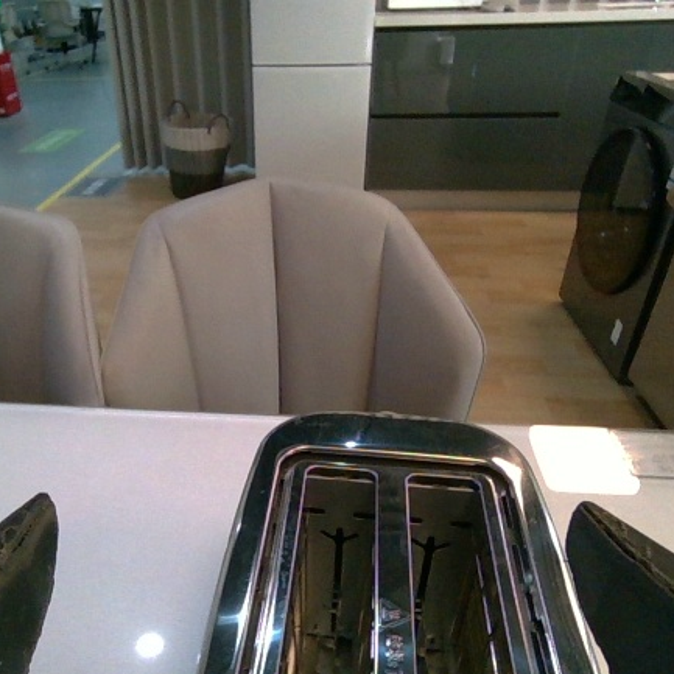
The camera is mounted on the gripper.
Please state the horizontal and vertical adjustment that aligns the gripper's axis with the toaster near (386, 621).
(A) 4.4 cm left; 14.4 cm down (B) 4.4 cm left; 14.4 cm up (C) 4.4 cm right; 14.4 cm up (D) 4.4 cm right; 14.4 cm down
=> D
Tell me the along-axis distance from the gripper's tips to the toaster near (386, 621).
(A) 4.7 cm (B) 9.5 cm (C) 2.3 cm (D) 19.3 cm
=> B
